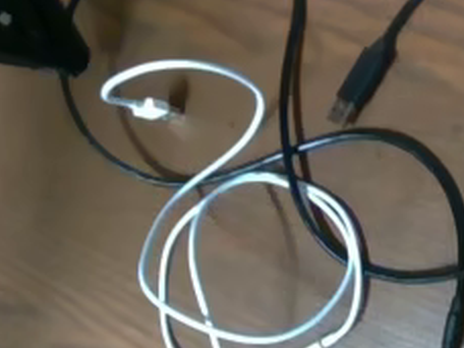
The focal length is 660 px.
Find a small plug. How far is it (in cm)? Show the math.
Pixel: (377, 60)
Edge pixels: (336, 123), (386, 44)
Size in pixels = √((386 - 336)² + (123 - 44)²) = 93 px
Real size ≈ 4.4 cm
Depth = focal length · real size / size in pixels = 660 · 4.4 / 93 = 31.2 cm
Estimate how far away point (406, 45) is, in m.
0.310
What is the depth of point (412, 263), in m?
0.305
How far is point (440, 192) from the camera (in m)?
0.301
